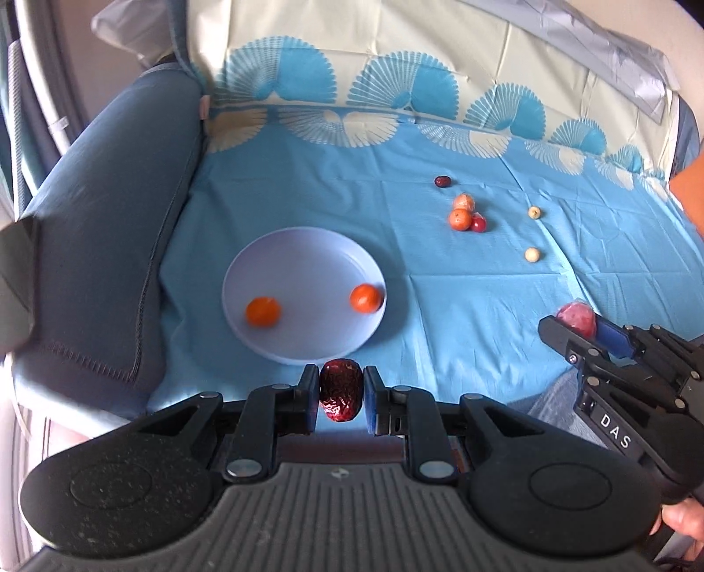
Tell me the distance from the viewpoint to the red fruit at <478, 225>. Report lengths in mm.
493
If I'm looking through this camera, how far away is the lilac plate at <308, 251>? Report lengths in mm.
434
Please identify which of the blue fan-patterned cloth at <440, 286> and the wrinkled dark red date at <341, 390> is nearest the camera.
wrinkled dark red date
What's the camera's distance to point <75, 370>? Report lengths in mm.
204
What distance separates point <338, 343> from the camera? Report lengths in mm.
365
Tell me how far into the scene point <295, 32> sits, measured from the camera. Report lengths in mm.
505
